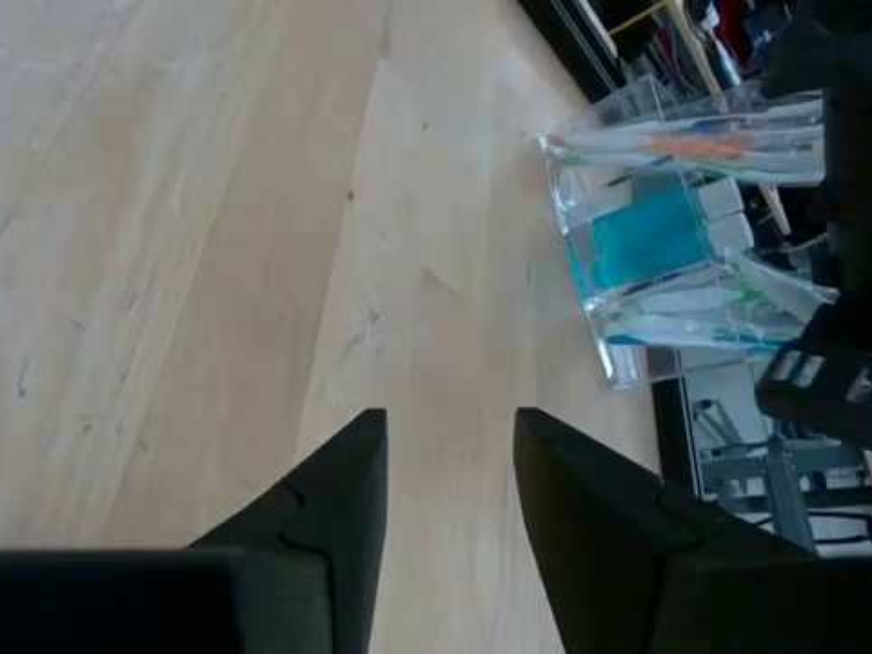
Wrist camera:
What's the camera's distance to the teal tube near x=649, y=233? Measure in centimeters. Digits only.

37

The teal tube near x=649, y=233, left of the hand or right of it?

right

